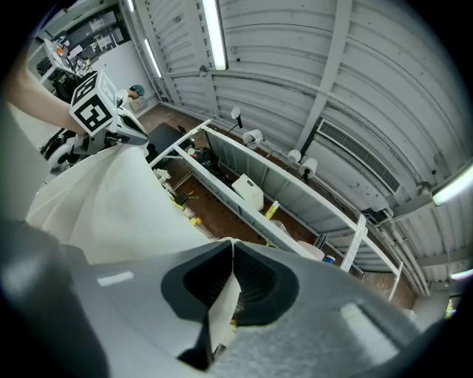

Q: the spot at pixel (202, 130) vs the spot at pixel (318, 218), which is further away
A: spot at pixel (202, 130)
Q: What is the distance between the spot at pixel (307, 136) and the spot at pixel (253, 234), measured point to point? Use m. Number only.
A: 1.42
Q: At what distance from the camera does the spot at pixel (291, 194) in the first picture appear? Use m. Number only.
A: 1.01
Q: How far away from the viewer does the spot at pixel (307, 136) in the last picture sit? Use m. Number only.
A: 1.22
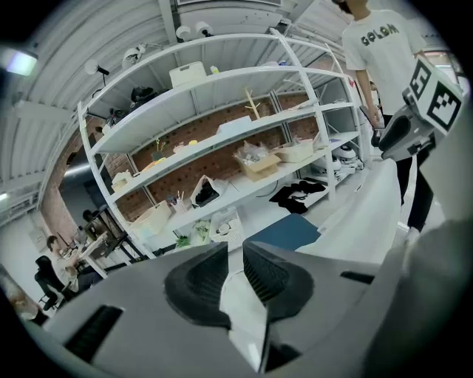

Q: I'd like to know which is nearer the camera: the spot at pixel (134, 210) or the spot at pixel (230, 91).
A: spot at pixel (230, 91)
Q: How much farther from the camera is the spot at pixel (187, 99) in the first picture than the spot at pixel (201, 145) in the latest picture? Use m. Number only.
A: 2.03
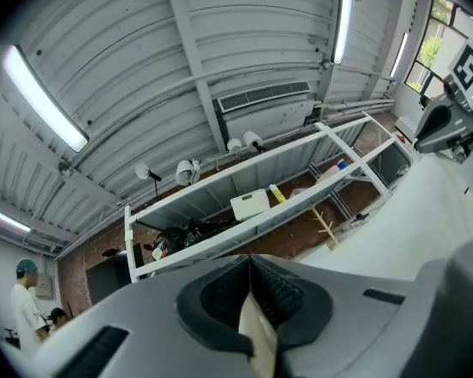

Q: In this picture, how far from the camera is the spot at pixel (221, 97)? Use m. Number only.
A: 1.20
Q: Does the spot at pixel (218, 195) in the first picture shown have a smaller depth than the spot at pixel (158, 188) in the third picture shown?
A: yes
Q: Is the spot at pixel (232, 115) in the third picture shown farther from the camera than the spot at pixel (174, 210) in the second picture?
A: yes
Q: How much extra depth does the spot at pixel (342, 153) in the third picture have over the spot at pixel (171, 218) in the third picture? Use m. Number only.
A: 0.41
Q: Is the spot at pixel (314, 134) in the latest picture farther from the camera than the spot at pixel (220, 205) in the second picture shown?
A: yes
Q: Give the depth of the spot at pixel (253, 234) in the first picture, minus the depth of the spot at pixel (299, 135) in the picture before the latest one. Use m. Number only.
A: -0.24
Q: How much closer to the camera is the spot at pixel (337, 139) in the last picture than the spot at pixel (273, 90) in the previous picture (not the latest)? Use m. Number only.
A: 0.23
